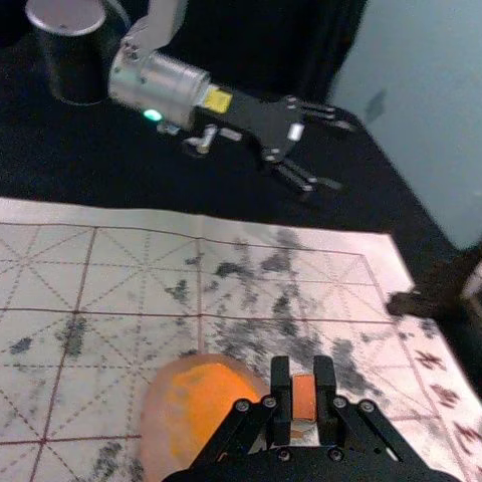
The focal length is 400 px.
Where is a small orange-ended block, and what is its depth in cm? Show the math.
Position in the image: (303, 394)
Opposite edges: (304, 375), (304, 419)
Span in pixels = 419 - 375 = 44 px
True span: about 1.5 cm
Depth = focal length * true span / span in pixels = 400 * 1.5 / 44 = 13.6 cm
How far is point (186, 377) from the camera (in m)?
0.286
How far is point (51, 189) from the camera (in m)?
0.412
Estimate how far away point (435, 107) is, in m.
0.611
